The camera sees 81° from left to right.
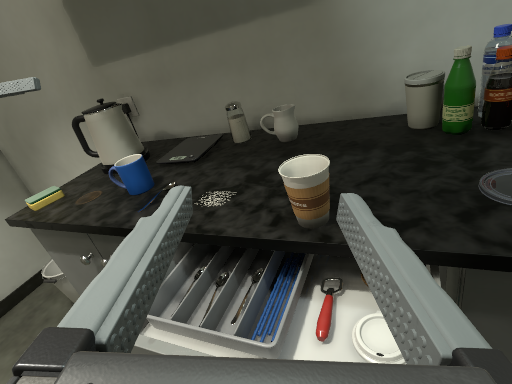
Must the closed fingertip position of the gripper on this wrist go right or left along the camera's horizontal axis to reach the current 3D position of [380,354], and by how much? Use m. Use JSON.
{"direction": "right", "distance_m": 0.177}

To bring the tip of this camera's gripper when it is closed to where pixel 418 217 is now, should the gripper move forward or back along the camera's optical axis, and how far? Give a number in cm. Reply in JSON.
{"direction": "forward", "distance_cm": 32.4}

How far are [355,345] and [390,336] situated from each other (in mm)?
55

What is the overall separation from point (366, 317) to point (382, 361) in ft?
0.230

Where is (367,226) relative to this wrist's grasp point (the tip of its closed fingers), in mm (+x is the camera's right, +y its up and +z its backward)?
(43, -9, 37)

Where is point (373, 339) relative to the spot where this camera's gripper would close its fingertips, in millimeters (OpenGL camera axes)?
(177, -222, -299)

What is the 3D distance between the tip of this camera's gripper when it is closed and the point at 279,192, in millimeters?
507

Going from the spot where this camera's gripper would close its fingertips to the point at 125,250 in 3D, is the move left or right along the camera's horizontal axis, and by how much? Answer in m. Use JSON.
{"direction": "left", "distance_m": 0.051}

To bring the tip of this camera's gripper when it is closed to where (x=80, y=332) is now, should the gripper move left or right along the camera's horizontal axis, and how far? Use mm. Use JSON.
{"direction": "left", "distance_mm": 47}

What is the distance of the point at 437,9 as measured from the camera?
744 mm

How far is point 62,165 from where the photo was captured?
173.0cm

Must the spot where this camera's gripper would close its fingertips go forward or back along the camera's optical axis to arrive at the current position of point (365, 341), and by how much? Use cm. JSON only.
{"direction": "forward", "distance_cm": 29.9}

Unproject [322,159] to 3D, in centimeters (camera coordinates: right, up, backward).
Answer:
(11.5, 5.6, -52.0)

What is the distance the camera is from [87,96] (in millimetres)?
1361

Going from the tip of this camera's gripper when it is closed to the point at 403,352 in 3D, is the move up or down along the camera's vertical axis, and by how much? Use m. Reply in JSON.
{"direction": "down", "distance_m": 0.042}

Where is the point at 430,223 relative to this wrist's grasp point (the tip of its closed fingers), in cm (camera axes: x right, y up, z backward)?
(26.9, -4.3, -30.6)

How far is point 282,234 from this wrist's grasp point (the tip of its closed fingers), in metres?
0.381

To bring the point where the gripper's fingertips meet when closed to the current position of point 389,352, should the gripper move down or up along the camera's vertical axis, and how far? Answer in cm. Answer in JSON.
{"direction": "down", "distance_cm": 23.1}

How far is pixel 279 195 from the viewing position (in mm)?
662
